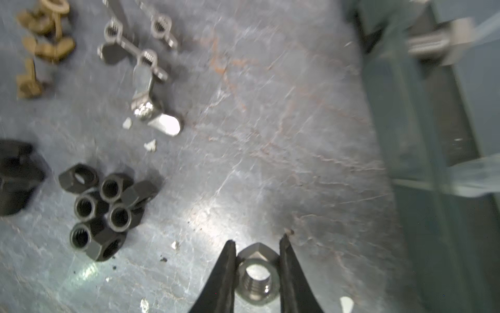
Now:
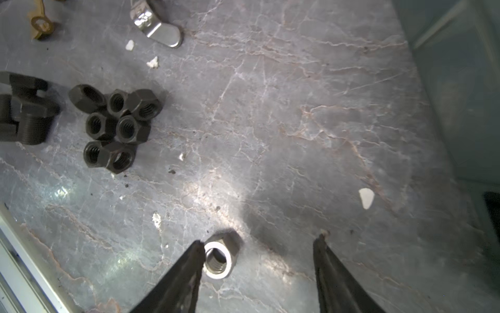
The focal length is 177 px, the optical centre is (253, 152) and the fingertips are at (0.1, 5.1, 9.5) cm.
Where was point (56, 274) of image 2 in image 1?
out of view
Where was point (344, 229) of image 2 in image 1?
out of view
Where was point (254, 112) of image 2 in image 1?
[248, 211]
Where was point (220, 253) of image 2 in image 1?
out of view
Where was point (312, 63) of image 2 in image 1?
[305, 173]
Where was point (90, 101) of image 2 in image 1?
[81, 183]
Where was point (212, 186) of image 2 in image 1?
[203, 278]
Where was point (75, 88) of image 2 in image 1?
[67, 171]
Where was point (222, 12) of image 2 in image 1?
[223, 109]
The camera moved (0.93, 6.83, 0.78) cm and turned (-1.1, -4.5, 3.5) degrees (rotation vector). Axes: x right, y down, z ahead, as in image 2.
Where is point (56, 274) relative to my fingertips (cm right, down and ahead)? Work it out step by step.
In image 1: out of view, so can't triangulate
Estimated depth ≈ 16.5 cm
Right of the camera ≈ -18.4 cm
Down from the camera ≈ 10.6 cm
From the fingertips = (right, down, depth) − fingertips = (-18.4, 10.6, 16.5) − (0.1, 5.1, 9.5) = (-18.5, 5.5, 7.0) cm
Would closing now pinch that exact spot? no
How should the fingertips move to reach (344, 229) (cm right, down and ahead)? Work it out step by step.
In image 1: out of view, so can't triangulate
Estimated depth ≈ 11.7 cm
Right of the camera ≈ 6.0 cm
Down from the camera ≈ 4.8 cm
From the fingertips = (right, down, depth) − fingertips = (6.0, 4.8, 11.7) − (0.1, 5.1, 9.5) = (5.9, -0.3, 2.2) cm
Would closing now pinch that exact spot? no
